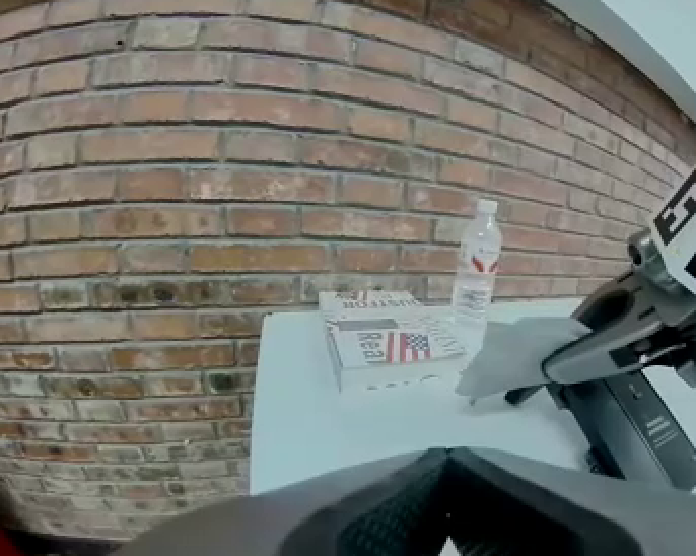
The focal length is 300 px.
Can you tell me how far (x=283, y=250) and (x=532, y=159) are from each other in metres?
0.55

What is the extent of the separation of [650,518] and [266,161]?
557 millimetres

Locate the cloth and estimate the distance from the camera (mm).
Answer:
(504,364), 226 mm

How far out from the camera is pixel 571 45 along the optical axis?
49.9cm

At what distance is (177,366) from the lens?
55.9 centimetres

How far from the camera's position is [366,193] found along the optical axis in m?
0.54

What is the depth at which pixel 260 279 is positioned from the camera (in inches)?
21.53

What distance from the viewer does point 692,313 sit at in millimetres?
106

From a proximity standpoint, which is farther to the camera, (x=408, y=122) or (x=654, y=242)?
(x=408, y=122)

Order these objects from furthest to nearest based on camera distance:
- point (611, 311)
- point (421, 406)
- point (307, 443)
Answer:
point (421, 406), point (307, 443), point (611, 311)

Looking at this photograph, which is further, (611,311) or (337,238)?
(337,238)

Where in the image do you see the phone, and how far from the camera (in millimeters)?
(666,437), 157 millimeters

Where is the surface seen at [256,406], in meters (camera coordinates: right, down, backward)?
(-0.102, 0.134, -0.320)

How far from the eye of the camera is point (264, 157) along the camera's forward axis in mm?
495

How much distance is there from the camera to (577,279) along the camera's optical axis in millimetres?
687

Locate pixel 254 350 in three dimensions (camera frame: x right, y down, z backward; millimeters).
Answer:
(-177, 131, -579)

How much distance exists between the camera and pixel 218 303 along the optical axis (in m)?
0.54

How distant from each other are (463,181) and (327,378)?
44.3 centimetres

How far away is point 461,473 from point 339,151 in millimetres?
511
